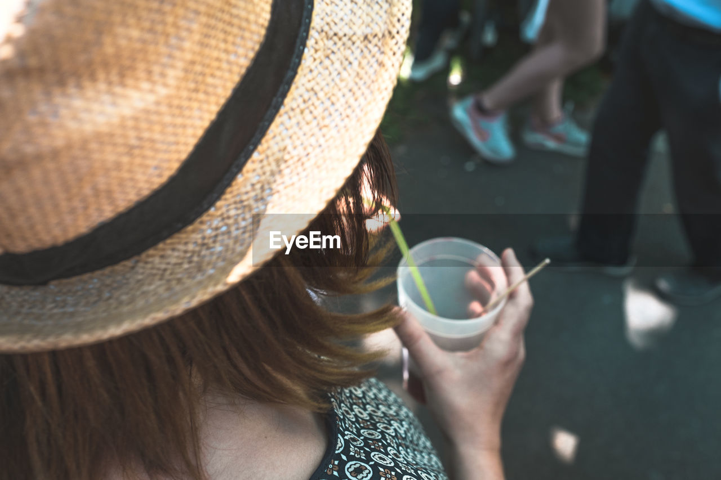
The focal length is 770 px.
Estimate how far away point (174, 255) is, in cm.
41.5
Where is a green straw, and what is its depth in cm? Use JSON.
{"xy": [409, 259], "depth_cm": 63.8}
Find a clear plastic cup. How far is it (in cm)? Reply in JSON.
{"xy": [452, 290], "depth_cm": 68.4}
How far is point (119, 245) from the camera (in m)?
0.400
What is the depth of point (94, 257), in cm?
40.1
